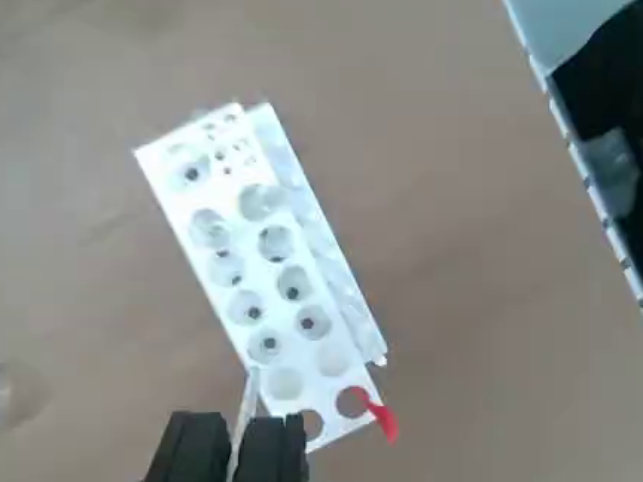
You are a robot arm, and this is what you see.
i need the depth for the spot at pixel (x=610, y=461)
About 0.526 m.

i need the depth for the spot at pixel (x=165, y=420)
About 0.448 m.

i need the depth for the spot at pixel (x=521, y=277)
About 0.492 m.

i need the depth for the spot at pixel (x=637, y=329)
About 0.517 m.

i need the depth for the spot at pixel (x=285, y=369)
About 0.362 m.

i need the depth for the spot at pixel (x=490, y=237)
About 0.483 m.

